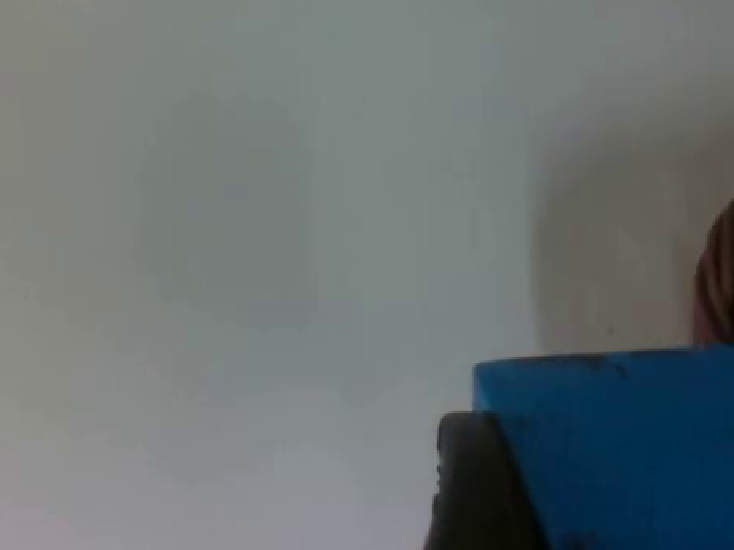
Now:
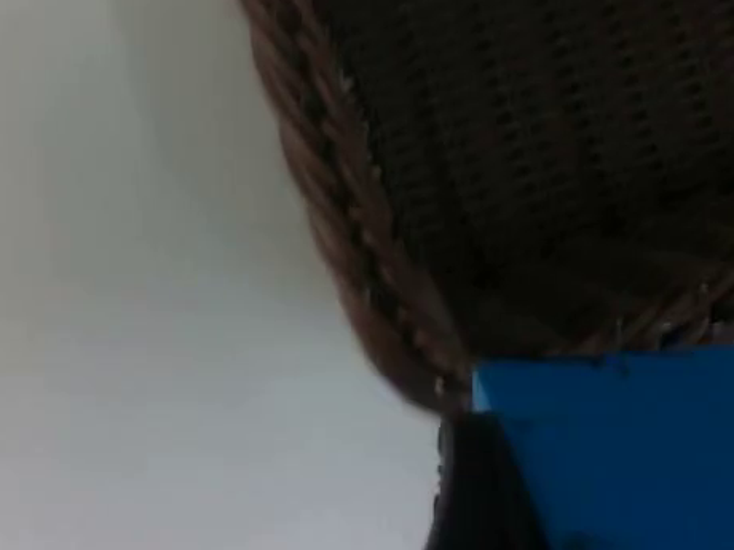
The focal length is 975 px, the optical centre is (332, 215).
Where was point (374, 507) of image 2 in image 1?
[573, 17]
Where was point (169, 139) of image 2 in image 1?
out of view
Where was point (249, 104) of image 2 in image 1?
out of view
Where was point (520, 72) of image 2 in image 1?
out of view
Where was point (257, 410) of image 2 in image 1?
out of view
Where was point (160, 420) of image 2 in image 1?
out of view
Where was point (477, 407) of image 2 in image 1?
on the gripper
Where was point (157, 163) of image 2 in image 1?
out of view
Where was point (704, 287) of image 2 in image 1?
out of view
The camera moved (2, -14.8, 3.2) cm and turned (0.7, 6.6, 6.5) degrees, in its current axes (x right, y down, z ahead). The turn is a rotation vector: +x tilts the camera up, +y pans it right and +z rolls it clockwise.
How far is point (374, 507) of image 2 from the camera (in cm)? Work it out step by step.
In image 1: (573, 17)
Lens distortion: small
Without the rotation = (573, 17) rotated by (-0.7, -6.6, -6.5) degrees = (434, 14)
Parallax in y = 14 − 507 = -493 px
Pixels from centre = 14 − 215 = -201 px
Depth = (focal length × move down − pixels from centre × move ahead) ÷ parallax = (975 × (-14.8) − (-201) × 3.2) ÷ (-493) = (-14430 − (-643.2)) ÷ (-493) = -13786.8 ÷ (-493) = 28.0 cm
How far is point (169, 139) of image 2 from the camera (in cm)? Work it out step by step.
In image 1: out of view, so can't triangulate
Estimated depth ≈ 28.1 cm
